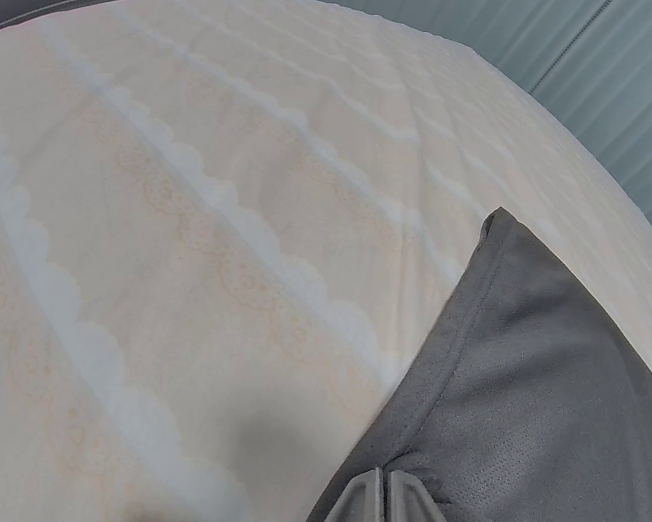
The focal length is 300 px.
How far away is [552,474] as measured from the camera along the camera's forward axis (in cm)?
9.2

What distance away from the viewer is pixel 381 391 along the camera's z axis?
10.6 cm

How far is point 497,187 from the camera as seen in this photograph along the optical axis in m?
0.247

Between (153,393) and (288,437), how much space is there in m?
0.045

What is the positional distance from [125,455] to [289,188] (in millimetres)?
131

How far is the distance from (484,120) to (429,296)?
342 millimetres

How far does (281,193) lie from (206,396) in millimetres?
101

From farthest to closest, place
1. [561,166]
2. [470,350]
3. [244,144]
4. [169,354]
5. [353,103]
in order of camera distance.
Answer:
1. [561,166]
2. [353,103]
3. [244,144]
4. [470,350]
5. [169,354]

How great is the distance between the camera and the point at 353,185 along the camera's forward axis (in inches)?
6.92

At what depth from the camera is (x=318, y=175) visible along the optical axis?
17.1 cm

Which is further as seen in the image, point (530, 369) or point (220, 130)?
point (220, 130)

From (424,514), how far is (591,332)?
201 mm

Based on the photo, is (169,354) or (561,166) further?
(561,166)

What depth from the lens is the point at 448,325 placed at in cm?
13.0

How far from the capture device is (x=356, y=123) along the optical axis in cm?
22.4

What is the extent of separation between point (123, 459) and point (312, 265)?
0.323 ft

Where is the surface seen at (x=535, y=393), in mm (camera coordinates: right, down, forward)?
(104, 64, 119)

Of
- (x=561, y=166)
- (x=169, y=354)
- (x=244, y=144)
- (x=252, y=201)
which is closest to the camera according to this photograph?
(x=169, y=354)

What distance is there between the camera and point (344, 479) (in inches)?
3.23

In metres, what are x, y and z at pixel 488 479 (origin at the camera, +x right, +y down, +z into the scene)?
(0.062, 0.084, 0.087)

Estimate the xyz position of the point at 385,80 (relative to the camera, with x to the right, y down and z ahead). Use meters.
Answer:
(0.057, -0.197, 0.309)

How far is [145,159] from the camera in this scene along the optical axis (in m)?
0.140
